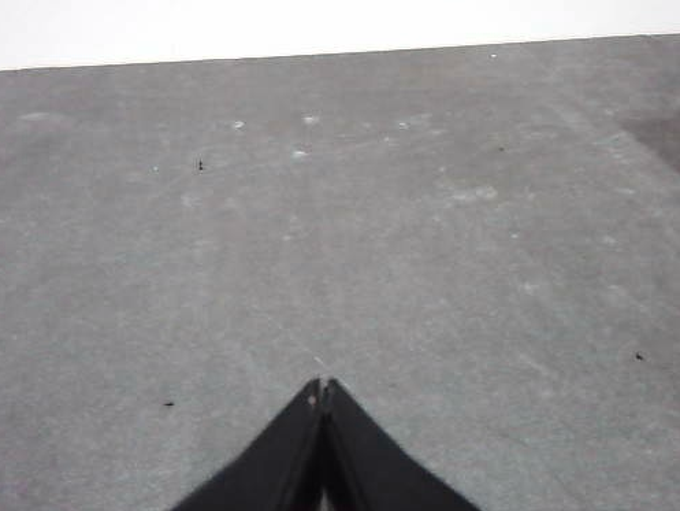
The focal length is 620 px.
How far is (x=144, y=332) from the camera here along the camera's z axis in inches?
12.20

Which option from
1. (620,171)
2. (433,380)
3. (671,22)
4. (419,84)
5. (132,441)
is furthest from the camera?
(671,22)

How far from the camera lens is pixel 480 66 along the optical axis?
2.209 feet

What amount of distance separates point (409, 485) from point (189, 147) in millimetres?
458

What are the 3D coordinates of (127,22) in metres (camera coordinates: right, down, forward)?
(-0.231, -0.253, 0.680)

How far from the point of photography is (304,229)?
39.6cm

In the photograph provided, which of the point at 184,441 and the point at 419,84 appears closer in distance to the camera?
the point at 184,441

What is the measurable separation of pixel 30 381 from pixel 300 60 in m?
0.511

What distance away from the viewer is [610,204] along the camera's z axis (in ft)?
1.375

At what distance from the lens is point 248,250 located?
37.5cm

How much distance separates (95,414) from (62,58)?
21.65 inches

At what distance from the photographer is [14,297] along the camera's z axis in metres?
0.335

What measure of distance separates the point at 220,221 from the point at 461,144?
0.698 feet

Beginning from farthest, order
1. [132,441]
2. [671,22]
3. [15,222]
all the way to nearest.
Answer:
[671,22] → [15,222] → [132,441]

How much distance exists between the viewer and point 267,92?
24.25 inches

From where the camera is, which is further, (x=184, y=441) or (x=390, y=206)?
(x=390, y=206)

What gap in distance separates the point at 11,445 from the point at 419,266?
0.223m

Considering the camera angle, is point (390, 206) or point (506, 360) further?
point (390, 206)

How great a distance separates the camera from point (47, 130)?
1.758ft

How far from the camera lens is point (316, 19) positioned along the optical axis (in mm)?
707

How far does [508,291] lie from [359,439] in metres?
0.254

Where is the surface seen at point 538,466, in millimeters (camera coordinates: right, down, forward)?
(77, 82, 243)

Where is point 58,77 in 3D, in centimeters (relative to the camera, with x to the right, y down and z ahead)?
(-29.9, -18.9, 66.0)
